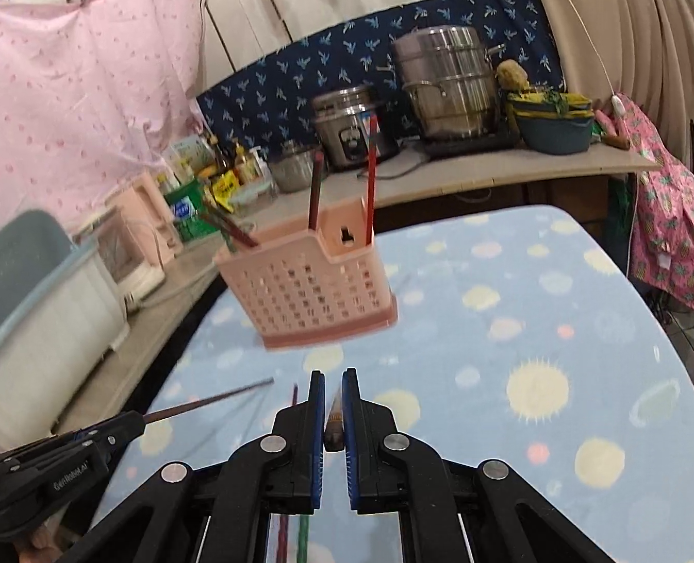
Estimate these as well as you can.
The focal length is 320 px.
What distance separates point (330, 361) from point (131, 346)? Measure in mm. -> 351 millimetres
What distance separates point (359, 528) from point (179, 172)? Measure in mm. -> 1254 millimetres
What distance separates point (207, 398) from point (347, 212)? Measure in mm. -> 285 millimetres
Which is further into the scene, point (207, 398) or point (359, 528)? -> point (207, 398)
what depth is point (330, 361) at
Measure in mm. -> 364 millimetres
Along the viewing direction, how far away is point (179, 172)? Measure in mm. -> 1066 millimetres
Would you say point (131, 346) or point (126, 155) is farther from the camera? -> point (126, 155)
